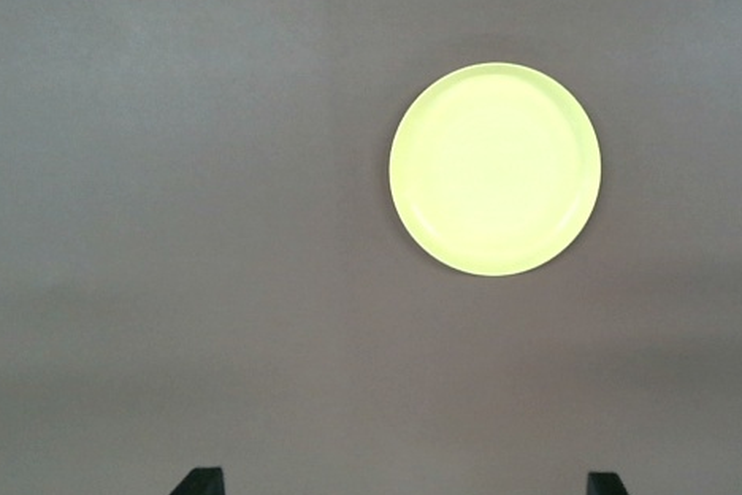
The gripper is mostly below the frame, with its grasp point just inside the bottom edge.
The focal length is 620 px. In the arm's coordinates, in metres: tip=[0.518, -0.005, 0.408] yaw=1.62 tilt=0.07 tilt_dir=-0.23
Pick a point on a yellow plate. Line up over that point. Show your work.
Yellow plate: pixel (495, 170)
Where the gripper would land: (445, 248)
Offset right in the image: about 0.046 m
Offset up in the image: about 0.069 m
Image right, in the arm's axes = (cos(yaw), sin(yaw)) = (cos(1.62), sin(1.62)) = (-0.049, 0.999)
Image up, in the arm's axes = (-sin(yaw), cos(yaw)) = (-0.999, -0.049)
Move = offset right * image right + offset up * image up = 0.046 * (-0.049, 0.999) + 0.069 * (-0.999, -0.049) = (-0.071, 0.043) m
New position = tip + move = (0.518, -0.005) + (-0.071, 0.043) = (0.447, 0.038) m
Distance to move = sqrt((-0.071)^2 + 0.043^2) = 0.083 m
Already lined up (within 0.02 m)? 0.083 >= 0.02, so no
